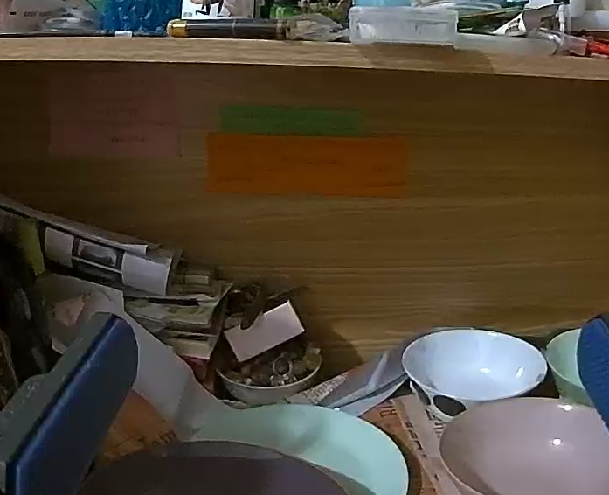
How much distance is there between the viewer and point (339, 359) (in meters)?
0.596

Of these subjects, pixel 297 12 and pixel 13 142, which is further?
pixel 13 142

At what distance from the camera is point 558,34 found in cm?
31.0

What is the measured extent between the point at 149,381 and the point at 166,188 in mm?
202

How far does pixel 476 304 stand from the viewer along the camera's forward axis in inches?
23.22

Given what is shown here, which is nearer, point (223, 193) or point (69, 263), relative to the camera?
point (69, 263)

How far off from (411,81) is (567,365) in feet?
1.146

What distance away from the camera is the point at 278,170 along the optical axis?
536 mm

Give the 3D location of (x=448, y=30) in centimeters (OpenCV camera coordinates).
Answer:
(8.4, -12.6, 28.8)

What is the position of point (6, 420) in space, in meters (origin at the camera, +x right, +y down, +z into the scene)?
(-0.050, 0.030, 0.077)

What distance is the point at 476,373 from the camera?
54.6 centimetres

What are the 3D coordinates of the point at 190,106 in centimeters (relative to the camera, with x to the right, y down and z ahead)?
(-11.4, -13.7, 51.2)

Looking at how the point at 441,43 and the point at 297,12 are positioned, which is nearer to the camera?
the point at 441,43

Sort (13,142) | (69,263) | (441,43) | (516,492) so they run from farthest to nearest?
1. (13,142)
2. (69,263)
3. (516,492)
4. (441,43)

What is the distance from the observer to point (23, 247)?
0.393 meters

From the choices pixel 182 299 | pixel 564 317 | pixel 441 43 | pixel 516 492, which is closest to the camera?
pixel 441 43

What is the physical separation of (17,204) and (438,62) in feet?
1.173

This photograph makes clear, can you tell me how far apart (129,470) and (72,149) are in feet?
1.062

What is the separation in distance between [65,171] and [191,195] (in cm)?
14.0

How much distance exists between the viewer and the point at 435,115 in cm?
52.3

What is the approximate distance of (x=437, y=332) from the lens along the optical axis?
56.8 cm

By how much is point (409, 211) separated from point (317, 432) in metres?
0.244

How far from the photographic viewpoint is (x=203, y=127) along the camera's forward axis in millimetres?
519
